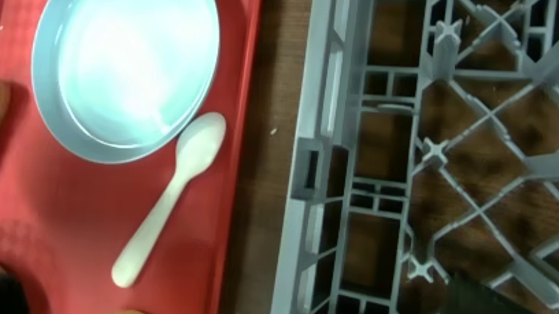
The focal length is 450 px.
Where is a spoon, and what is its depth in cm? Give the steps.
Pixel: (200, 140)
Opposite edges: (125, 287), (214, 113)
Apparent size = sqrt((214 - 125)**2 + (287 - 113)**2) = 195 px
Actual size ~ 15.4 cm
Depth = focal length * actual size / apparent size = 450 * 15.4 / 195 = 35.5 cm
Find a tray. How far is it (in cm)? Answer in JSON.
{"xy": [66, 204], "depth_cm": 38.9}
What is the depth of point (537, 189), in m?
0.252
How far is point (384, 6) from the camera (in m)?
0.296
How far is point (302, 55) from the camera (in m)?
0.319
